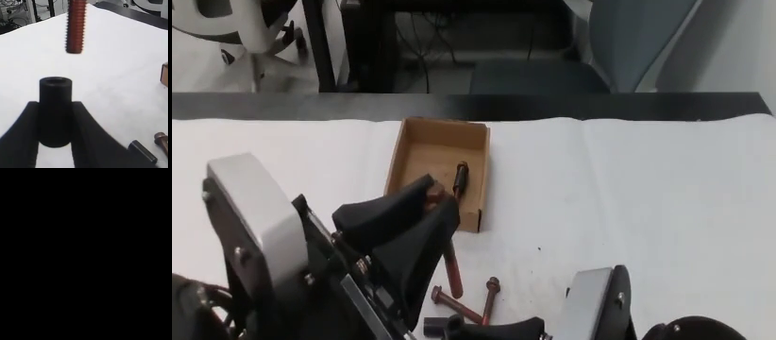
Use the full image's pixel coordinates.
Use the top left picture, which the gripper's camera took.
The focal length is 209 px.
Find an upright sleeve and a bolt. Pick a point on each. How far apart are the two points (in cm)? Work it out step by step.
Upright sleeve: at (55, 91), depth: about 10.5 cm
Bolt: at (75, 21), depth: about 11.2 cm
Gap in the image plane: about 3.8 cm
Depth gap = 11.2 - 10.5 = 0.7 cm
Total distance = sqrt(gap in the image plane^2 + depth gap^2) = sqrt(3.8^2 + 0.7^2) = 3.9 cm
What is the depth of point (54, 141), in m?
0.105
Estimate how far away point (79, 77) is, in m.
0.447
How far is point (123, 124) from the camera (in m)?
0.331
